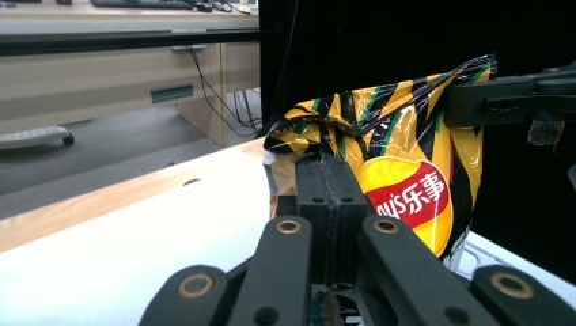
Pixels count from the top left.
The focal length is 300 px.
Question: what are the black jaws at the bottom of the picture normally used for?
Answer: gripping and picking things up

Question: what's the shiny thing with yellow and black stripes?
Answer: it's a bag of lay's chips.

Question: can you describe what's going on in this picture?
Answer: a black robot gripper is up close to a striped lay's chip bag over a white tabletop, with office desks and a grey floor in the background.

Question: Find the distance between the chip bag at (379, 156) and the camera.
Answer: around 0.162 metres

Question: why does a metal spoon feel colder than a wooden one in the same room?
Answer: metal conducts heat away from your hand faster than wood does.

